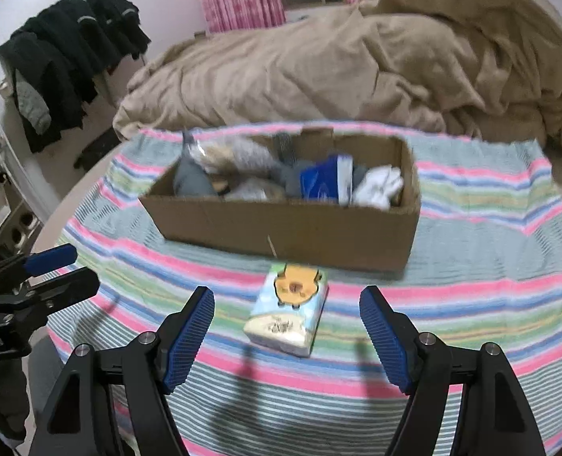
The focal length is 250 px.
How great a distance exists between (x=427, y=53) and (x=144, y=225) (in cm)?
48.3

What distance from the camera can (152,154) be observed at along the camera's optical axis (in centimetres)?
42.4

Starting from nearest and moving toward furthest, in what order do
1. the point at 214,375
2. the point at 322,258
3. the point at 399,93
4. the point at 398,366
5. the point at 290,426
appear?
the point at 398,366, the point at 290,426, the point at 214,375, the point at 322,258, the point at 399,93

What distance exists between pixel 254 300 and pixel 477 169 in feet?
1.068

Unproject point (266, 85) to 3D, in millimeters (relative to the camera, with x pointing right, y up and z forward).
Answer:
(-28, 263, 396)

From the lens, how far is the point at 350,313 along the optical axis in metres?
0.179

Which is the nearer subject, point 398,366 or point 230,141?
point 398,366

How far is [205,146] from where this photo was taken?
24.6 cm

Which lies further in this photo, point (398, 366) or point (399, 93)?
point (399, 93)

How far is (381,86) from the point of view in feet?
0.995

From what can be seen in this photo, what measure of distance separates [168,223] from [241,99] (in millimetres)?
314

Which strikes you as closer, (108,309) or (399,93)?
(108,309)

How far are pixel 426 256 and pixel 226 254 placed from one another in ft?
0.622

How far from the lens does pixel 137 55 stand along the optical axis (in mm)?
1197

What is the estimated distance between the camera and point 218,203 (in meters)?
0.182

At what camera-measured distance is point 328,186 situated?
0.597 ft

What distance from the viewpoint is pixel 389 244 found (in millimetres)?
161

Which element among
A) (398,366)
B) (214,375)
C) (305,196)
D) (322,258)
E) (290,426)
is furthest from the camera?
(305,196)

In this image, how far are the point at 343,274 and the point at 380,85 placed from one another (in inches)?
11.50

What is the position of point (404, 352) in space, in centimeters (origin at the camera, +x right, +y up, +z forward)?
(4.0, -4.1, 6.5)

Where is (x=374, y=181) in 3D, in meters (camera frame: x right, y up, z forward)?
(0.085, 0.043, 0.209)

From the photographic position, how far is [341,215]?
155mm

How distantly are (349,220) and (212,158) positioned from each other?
0.161 metres
